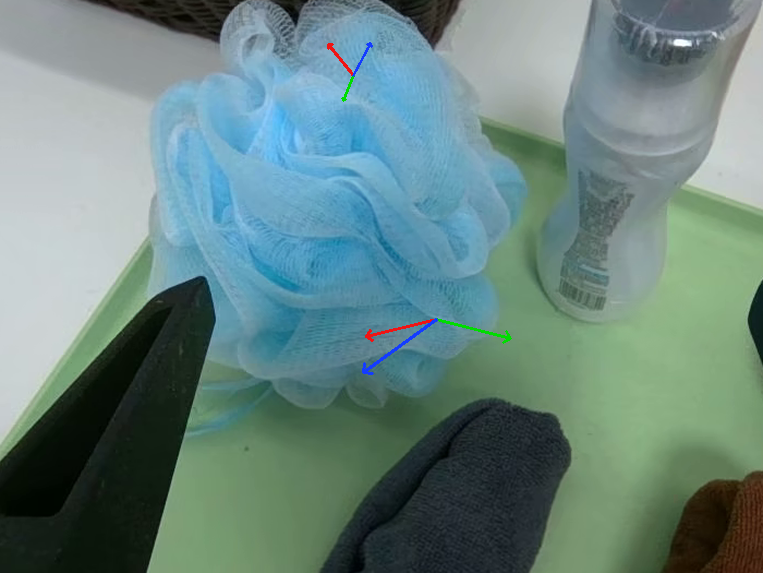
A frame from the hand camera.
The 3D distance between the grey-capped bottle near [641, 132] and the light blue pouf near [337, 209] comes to 8.6 cm.
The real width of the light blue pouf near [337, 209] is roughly 12.9 cm.
